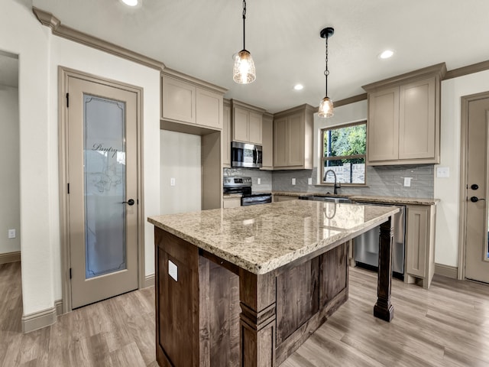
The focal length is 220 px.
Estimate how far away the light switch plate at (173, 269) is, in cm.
119.3
